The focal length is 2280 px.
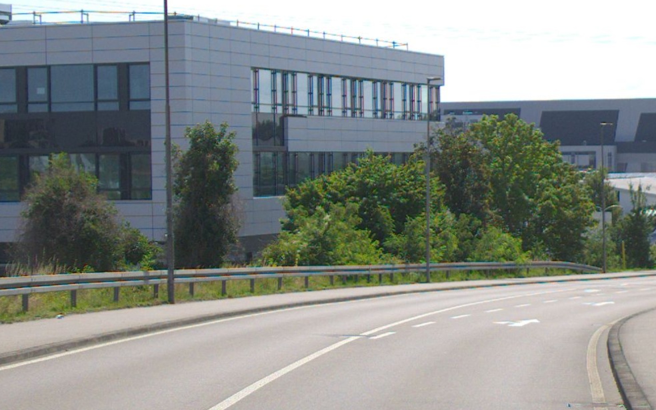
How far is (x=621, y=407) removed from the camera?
20013 mm

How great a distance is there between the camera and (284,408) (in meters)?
19.6

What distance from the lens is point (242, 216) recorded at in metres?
71.5

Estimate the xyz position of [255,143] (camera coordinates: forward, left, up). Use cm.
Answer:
(7167, 226, 191)

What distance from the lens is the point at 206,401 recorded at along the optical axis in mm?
20256

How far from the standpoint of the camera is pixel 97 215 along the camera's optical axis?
5903 centimetres

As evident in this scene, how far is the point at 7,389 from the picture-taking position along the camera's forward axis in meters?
21.7

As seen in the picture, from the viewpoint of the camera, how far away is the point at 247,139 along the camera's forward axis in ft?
234

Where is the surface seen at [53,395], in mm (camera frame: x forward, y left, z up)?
(20780, 2491, -1712)

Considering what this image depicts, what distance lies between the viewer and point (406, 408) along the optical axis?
19.7m

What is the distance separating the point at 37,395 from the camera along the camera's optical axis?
20.8 meters

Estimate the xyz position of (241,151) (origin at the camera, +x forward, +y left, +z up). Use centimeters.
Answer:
(7169, 271, 165)
